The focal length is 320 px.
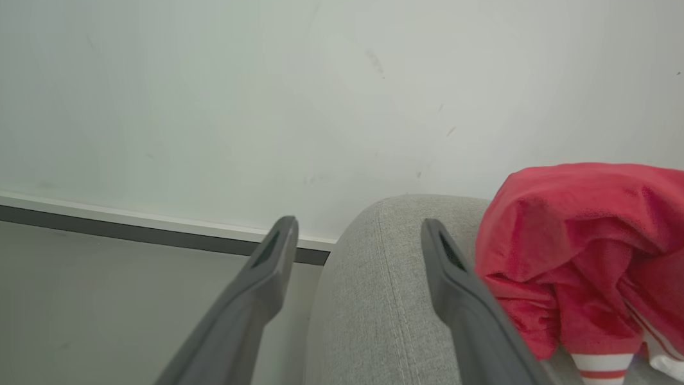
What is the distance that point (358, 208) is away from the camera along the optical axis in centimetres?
62.4

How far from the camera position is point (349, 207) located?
623 millimetres

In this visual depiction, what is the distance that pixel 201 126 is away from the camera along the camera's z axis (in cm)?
54.1

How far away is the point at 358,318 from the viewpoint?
0.736 ft

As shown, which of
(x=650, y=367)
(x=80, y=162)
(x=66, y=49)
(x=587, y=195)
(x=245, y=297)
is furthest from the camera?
(x=80, y=162)

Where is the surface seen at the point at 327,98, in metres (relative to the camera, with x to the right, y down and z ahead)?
(-0.023, -0.152, 0.520)

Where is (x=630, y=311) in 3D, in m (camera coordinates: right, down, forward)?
(0.147, 0.060, 0.143)

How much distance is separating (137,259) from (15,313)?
177mm

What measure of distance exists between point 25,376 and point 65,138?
36.8 cm

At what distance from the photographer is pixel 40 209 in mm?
603

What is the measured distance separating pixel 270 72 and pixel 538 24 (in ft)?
1.375

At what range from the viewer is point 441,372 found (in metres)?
0.162

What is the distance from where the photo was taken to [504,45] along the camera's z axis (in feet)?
1.569

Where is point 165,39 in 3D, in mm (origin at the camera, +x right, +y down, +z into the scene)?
(-259, -224, 478)

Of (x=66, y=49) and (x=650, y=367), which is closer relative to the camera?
(x=650, y=367)

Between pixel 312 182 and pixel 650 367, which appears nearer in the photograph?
pixel 650 367

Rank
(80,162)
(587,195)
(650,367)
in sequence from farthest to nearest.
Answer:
(80,162) → (650,367) → (587,195)

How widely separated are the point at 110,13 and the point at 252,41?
198 millimetres

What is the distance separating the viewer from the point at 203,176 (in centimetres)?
58.6

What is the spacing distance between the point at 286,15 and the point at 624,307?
19.69 inches

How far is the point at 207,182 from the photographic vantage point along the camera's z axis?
59.2cm

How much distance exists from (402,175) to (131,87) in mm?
468

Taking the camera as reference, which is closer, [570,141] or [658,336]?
[658,336]
